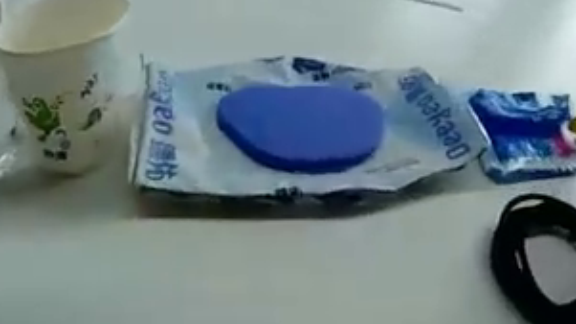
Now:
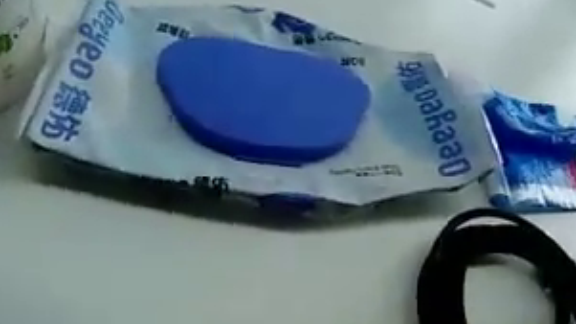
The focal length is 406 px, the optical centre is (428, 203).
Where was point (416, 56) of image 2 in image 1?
[410, 71]
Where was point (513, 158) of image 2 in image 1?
[500, 138]
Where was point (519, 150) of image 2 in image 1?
[505, 131]
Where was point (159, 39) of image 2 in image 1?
[211, 95]
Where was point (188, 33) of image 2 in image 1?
[231, 87]
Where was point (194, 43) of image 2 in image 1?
[239, 93]
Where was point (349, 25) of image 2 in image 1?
[350, 55]
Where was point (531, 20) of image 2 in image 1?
[498, 14]
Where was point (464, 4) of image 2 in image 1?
[437, 15]
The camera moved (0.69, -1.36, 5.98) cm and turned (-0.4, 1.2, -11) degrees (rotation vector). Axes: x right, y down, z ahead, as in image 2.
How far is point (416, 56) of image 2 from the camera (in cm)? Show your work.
Same point in image 1: (410, 71)
Lens distortion: too large to triangulate
Depth ≈ 23.6 cm
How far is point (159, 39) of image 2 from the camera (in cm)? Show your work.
Same point in image 1: (211, 95)
Lens distortion: too large to triangulate
Depth ≈ 15.1 cm
